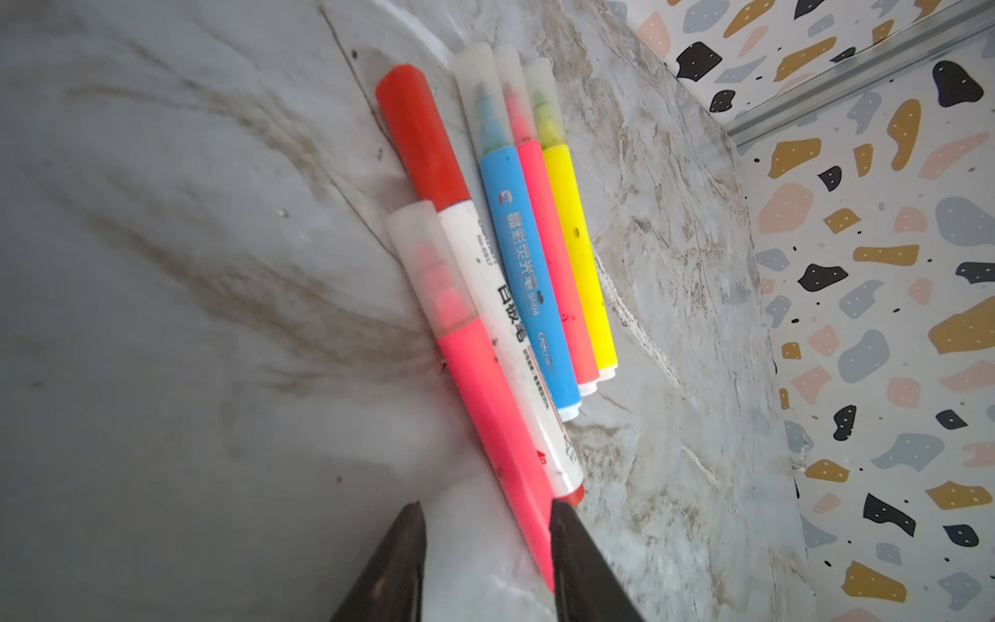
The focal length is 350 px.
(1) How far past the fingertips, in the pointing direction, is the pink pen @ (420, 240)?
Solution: 1.7 inches
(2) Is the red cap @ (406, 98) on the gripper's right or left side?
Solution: left
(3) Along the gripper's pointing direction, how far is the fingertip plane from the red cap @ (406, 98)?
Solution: 2.3 inches
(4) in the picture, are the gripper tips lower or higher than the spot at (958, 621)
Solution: higher
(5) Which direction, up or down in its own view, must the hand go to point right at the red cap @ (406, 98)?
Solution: up
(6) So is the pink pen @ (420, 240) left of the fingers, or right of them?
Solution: left
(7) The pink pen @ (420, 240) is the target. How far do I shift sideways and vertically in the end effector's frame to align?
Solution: 0.8 inches left, 2.4 inches up
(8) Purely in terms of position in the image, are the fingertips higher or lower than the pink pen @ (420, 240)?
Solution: lower
